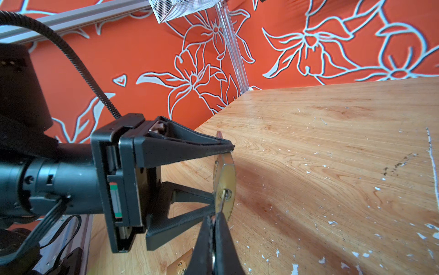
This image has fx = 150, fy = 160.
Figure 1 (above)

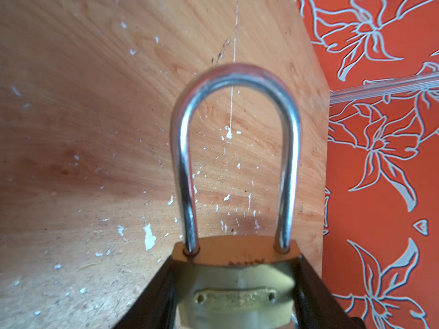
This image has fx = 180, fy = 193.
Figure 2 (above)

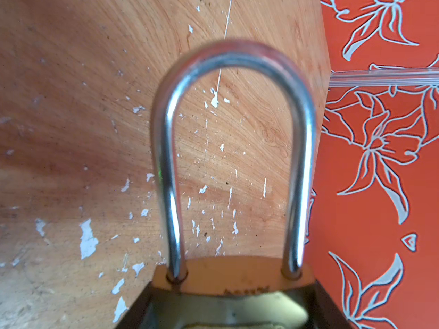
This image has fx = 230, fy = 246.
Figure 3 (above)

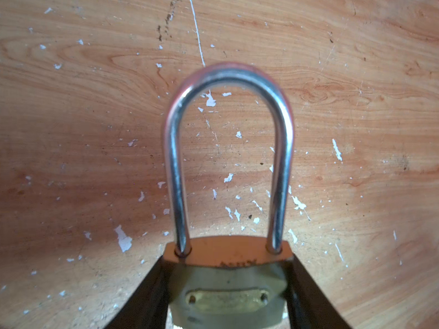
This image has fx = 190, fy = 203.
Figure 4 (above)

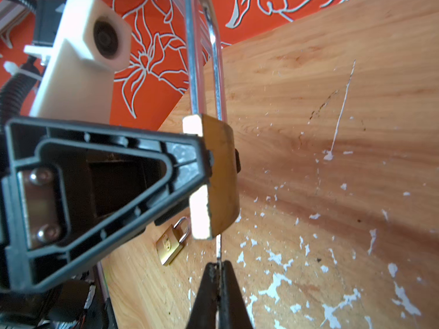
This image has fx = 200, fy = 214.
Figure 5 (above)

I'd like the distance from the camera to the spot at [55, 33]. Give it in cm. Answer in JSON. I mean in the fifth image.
{"result_cm": 11.4}
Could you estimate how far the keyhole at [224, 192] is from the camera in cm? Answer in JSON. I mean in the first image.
{"result_cm": 12.7}
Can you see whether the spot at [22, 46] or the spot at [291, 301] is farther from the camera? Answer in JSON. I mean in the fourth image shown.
{"result": "spot at [22, 46]"}
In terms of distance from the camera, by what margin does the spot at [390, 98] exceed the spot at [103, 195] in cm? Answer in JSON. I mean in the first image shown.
{"result_cm": 21.1}
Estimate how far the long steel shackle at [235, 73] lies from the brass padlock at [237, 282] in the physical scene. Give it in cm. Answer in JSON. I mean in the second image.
{"result_cm": 7.2}
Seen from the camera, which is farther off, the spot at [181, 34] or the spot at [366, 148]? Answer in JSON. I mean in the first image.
{"result": "spot at [181, 34]"}
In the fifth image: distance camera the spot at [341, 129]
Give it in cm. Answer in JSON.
{"result_cm": 25.9}
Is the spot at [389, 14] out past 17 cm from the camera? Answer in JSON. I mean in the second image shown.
{"result": true}
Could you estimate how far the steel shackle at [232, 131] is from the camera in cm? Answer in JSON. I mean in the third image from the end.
{"result_cm": 24.7}
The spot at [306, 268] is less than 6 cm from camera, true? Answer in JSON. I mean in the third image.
{"result": false}
